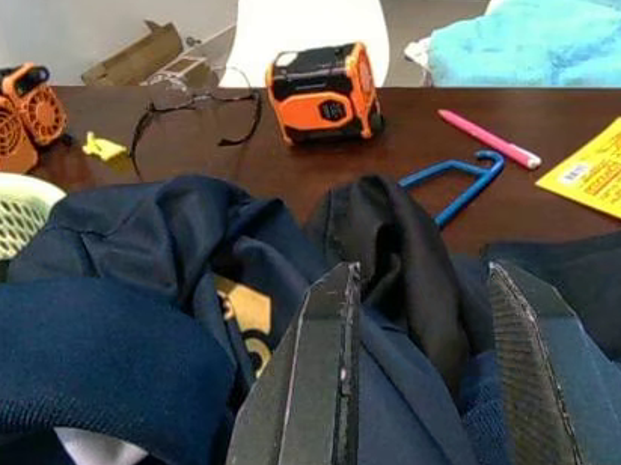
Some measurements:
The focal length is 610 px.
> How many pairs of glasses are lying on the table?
One pair
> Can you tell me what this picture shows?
Two gripper jaws reach over a pile of dark clothing on a brown table, with orange and black devices, glasses, a blue hook and other small items behind it.
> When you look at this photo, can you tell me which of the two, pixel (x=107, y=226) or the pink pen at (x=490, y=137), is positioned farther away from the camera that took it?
I think the pink pen at (x=490, y=137).
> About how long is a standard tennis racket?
A standard adult tennis racket is about 69 centimeters (27 inches) long.
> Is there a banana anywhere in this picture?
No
